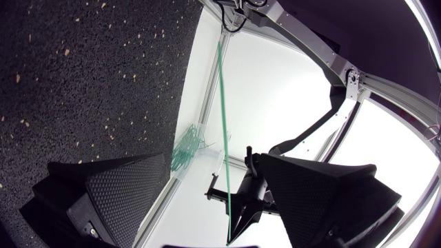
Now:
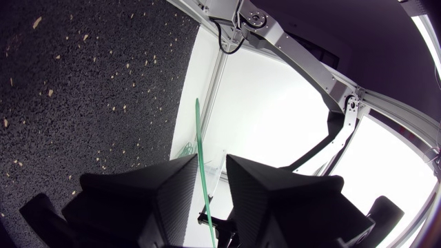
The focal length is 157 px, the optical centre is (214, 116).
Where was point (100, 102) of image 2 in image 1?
[112, 68]
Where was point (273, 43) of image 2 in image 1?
[275, 20]
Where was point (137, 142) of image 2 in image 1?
[144, 115]
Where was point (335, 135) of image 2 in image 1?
[338, 107]
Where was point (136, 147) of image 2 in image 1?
[144, 119]
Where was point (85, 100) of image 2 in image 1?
[98, 63]
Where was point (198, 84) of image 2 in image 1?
[201, 65]
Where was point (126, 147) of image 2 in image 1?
[134, 118]
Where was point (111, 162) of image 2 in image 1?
[120, 132]
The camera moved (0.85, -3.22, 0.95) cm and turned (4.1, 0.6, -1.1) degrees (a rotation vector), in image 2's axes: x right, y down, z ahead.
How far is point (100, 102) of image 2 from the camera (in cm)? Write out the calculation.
Same point in image 1: (112, 68)
Lens distortion: too large to triangulate
Estimated depth ≈ 14.2 cm
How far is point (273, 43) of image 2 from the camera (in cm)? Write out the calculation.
Same point in image 1: (275, 20)
Lens distortion: too large to triangulate
Estimated depth ≈ 26.3 cm
